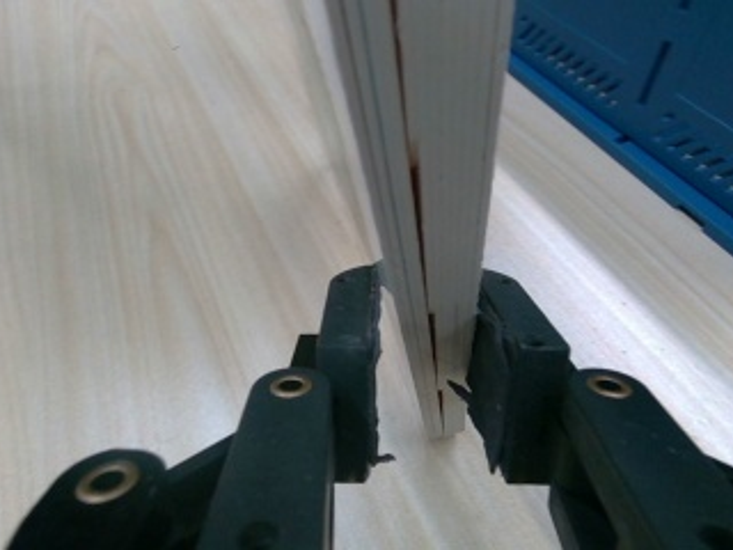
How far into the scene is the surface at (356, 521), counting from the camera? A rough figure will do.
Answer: approx. 0.13 metres
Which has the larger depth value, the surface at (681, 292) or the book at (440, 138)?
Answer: the surface at (681, 292)
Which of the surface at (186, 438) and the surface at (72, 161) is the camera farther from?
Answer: the surface at (72, 161)
